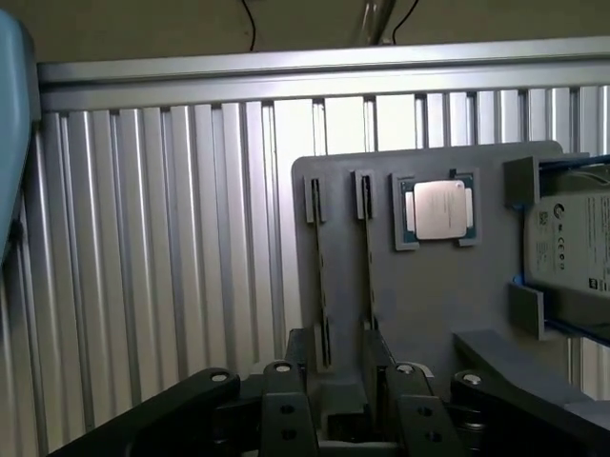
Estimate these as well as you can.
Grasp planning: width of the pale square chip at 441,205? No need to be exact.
Best guess: 4 centimetres.

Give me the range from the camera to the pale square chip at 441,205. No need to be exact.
The camera is 27 centimetres from the pale square chip at 441,205.

